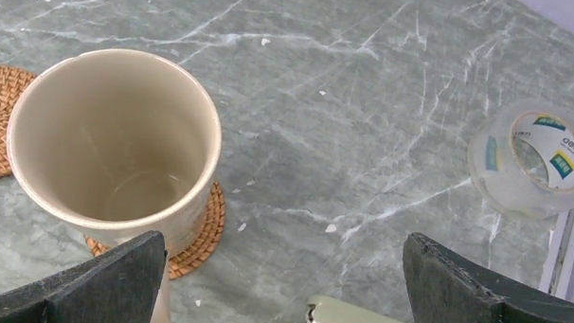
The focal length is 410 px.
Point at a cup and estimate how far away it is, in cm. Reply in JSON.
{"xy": [115, 129], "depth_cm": 24.9}
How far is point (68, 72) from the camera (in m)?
0.196
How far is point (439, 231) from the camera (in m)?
0.373
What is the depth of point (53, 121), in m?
0.202
